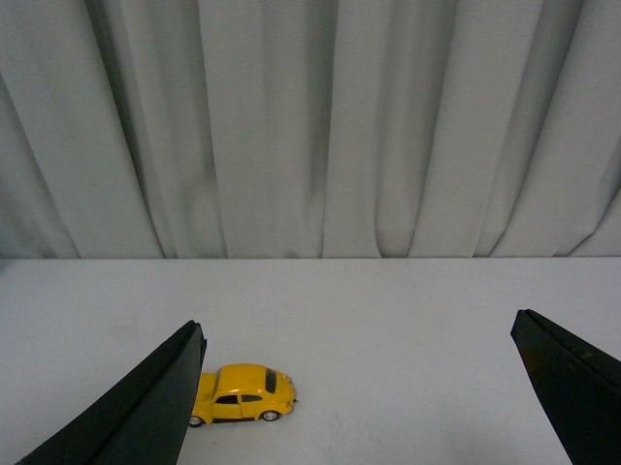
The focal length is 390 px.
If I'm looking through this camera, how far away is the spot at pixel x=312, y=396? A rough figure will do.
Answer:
About 15 inches.
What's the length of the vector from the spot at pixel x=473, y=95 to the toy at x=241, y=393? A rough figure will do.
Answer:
approx 15 inches
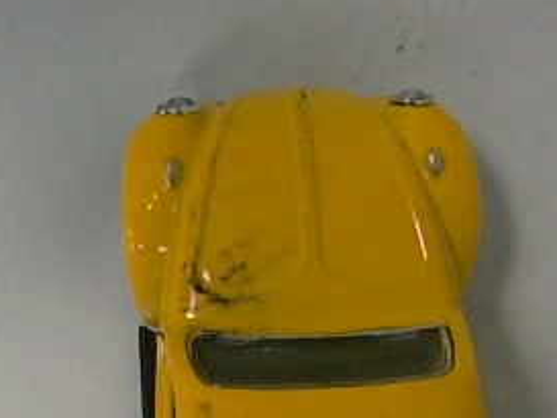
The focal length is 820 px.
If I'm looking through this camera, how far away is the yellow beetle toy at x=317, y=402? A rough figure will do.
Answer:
About 3 inches.
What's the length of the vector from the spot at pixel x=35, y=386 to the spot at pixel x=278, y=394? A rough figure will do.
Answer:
approx 2 inches
